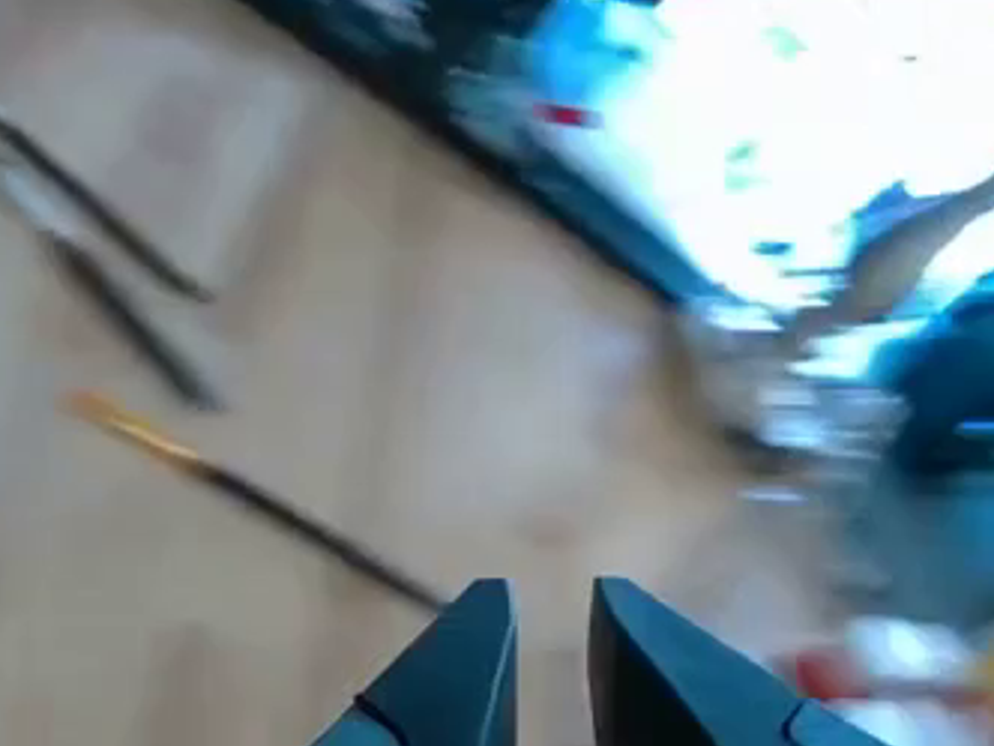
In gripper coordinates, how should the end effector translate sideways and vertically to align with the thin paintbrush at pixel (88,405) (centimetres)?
left by 14.3, then down by 4.2
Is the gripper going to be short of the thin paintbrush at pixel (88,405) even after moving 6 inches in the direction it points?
yes
